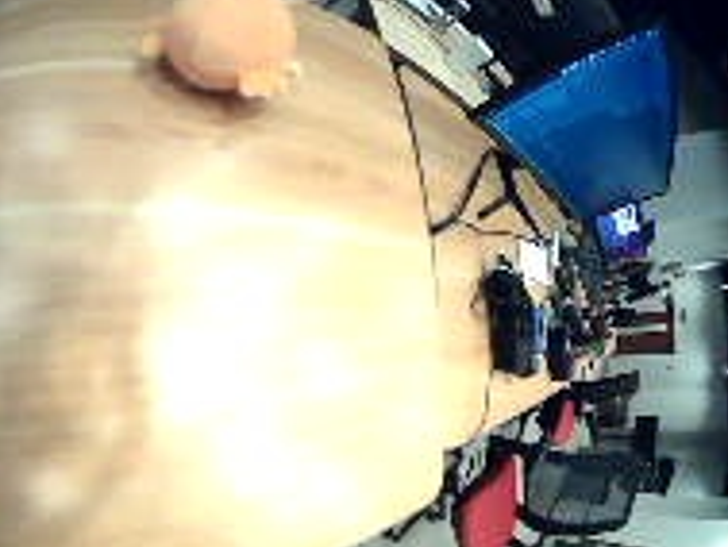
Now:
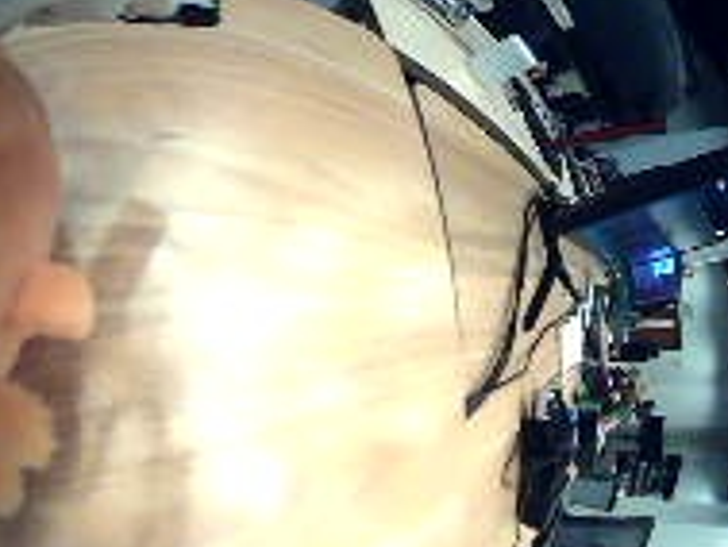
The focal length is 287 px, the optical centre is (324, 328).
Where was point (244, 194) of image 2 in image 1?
[323, 81]
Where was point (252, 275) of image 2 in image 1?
[327, 102]
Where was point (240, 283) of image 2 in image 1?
[323, 103]
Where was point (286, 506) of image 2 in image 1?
[337, 175]
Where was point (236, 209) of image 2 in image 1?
[321, 84]
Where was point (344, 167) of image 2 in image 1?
[359, 84]
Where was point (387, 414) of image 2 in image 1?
[379, 169]
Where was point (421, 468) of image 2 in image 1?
[400, 205]
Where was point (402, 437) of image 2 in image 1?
[388, 183]
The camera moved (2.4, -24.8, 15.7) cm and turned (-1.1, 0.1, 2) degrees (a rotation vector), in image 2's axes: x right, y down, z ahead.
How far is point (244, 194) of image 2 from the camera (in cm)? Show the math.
Match in image 1: (323, 81)
Lens distortion: too large to triangulate
Depth by eye ≈ 12.1 cm
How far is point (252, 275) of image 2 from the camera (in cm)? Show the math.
Match in image 1: (327, 102)
Lens distortion: too large to triangulate
Depth by eye ≈ 12.1 cm
